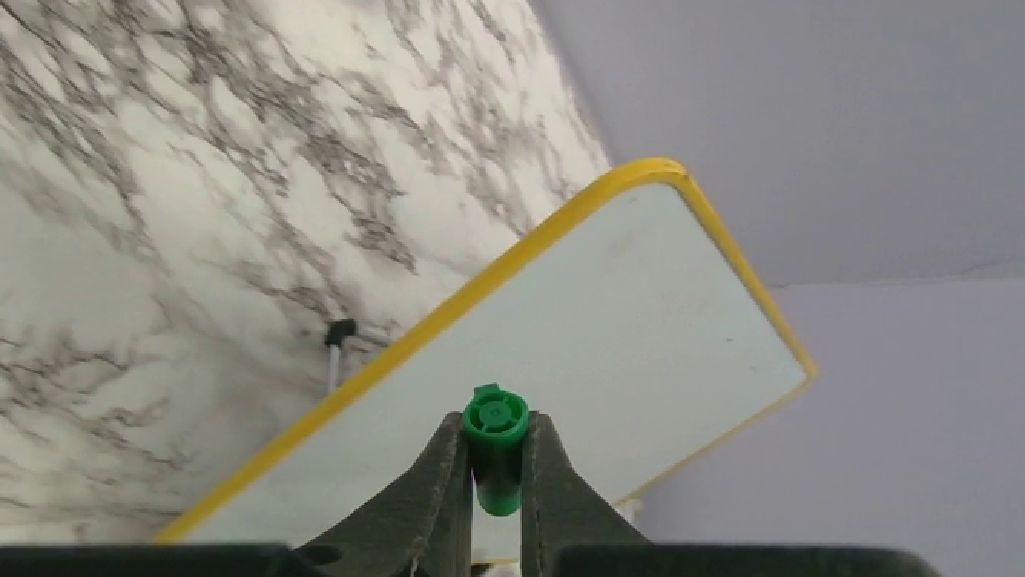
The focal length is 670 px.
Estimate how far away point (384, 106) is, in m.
0.45
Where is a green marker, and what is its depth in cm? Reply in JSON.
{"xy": [496, 421], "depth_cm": 13.3}
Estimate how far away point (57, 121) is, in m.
0.27
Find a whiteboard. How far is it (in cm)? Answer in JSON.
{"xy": [619, 321], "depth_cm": 27.1}
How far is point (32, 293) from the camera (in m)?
0.27
